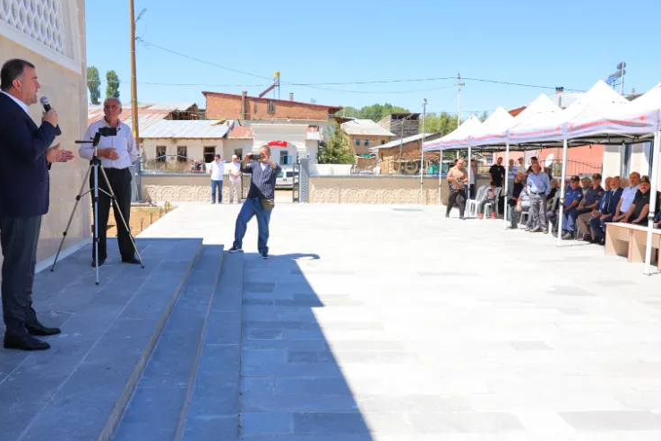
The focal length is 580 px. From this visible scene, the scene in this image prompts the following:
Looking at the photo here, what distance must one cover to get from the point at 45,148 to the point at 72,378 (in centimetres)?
129

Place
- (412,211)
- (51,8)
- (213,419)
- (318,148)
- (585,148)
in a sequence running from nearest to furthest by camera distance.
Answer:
(213,419), (51,8), (412,211), (585,148), (318,148)

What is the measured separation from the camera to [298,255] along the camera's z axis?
914 cm

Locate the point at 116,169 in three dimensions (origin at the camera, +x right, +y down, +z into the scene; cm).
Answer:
(-216, -51, 578)

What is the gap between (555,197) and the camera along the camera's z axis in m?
12.6

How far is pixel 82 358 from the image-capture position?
10.8 ft

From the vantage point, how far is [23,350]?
3373 millimetres

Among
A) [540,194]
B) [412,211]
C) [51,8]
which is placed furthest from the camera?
[412,211]

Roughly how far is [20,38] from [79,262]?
2.29 metres

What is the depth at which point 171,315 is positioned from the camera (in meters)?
4.74

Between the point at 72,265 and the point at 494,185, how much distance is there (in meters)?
12.6

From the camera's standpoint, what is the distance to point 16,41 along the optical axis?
17.3 feet

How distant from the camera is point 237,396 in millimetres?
3563

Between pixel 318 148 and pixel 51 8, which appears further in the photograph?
pixel 318 148

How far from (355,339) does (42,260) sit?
3.45 meters

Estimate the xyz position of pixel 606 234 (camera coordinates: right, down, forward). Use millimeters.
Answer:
(4609, 237, 9757)

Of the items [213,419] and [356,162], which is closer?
[213,419]

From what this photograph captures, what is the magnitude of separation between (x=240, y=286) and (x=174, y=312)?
1.74 metres

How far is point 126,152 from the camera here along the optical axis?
5.85 metres

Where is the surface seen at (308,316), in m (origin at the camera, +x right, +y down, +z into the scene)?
(-0.22, 0.94, 5.59)

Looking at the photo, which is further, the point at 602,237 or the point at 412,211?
the point at 412,211

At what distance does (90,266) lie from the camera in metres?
5.89

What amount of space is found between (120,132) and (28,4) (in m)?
1.58
